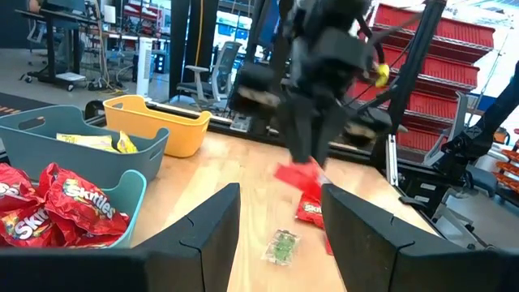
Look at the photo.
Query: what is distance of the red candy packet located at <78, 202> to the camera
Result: The red candy packet located at <78, 202> sits about 9.8 inches away.
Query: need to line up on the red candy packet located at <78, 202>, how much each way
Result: Jog 7.3 inches to the left and 3.1 inches down.
